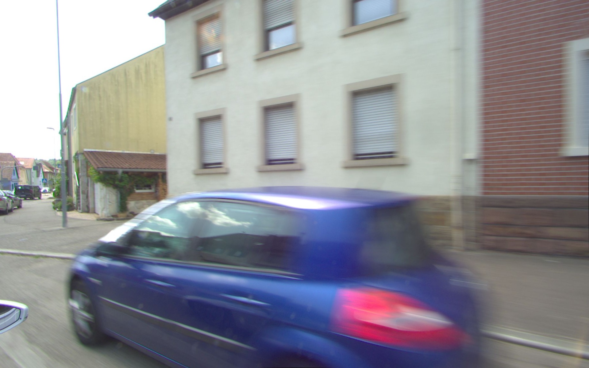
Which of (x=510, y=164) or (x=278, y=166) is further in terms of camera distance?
(x=278, y=166)

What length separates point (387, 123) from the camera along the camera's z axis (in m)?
6.68

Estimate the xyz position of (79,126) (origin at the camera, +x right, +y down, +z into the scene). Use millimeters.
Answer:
(-12066, -3411, 16886)

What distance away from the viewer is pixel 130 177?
13729mm

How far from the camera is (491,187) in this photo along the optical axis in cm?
562

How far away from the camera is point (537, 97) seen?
5.28m

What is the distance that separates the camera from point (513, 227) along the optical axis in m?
5.44

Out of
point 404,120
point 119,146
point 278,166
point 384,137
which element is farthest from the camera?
point 119,146

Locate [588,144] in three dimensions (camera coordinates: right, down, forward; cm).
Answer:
(494, -73, 508)

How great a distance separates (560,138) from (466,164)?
4.72ft

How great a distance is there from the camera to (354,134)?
23.2 ft

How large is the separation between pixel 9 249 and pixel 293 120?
765 centimetres

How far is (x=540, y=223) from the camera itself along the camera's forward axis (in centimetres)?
522

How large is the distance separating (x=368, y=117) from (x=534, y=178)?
131 inches

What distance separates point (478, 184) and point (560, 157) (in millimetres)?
1259

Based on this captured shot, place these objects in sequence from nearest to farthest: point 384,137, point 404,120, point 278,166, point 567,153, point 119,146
point 567,153 → point 404,120 → point 384,137 → point 278,166 → point 119,146

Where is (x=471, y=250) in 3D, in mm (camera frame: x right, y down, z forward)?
(3359, 1106, 5737)

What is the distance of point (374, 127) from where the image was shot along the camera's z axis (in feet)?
22.4

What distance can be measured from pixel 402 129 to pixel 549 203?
282 centimetres

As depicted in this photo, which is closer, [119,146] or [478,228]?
[478,228]

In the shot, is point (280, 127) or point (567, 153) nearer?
point (567, 153)

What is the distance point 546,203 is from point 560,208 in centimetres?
19

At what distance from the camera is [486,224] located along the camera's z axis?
5658mm
